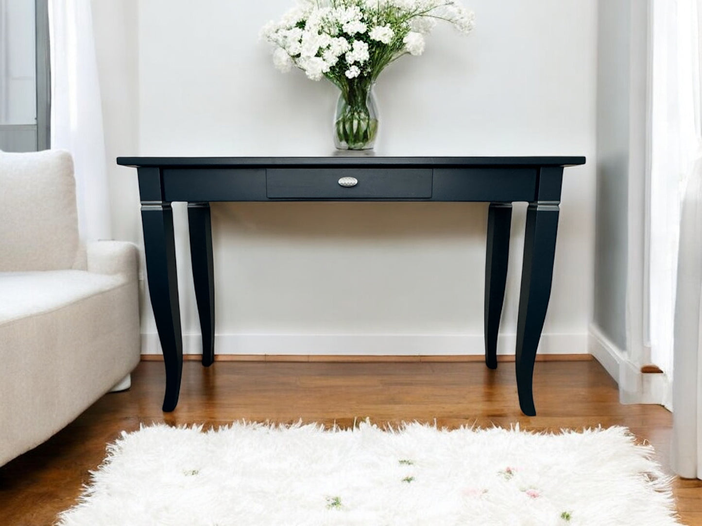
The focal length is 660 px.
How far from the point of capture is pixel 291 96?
2.44m

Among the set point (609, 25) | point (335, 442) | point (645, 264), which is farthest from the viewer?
point (609, 25)

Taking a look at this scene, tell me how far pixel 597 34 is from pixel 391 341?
4.49ft

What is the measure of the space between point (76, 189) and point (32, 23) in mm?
807

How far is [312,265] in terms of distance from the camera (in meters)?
2.50

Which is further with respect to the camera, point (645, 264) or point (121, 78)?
point (121, 78)

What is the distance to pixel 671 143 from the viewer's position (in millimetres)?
1823

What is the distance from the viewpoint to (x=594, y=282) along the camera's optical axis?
2492 millimetres

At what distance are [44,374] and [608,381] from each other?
1.71 m

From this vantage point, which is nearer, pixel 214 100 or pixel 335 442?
pixel 335 442

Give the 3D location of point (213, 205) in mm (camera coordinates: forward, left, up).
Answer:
(2506, 524, 219)

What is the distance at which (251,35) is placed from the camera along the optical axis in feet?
7.97

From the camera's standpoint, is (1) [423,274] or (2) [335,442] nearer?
(2) [335,442]

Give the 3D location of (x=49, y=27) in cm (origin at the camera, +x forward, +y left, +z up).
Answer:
(232, 107, 83)

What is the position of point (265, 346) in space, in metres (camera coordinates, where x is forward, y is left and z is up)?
(2.51, 0.33, -0.32)

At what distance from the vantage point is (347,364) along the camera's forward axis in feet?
7.98

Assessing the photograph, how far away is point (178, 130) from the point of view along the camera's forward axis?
2.46 metres

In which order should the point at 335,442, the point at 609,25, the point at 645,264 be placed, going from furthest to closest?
1. the point at 609,25
2. the point at 645,264
3. the point at 335,442

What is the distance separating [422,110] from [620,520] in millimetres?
1627

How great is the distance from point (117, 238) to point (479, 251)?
137 cm

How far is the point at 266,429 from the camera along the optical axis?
1.70 meters

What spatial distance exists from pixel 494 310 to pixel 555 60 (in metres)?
0.95

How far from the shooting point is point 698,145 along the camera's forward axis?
57.7 inches
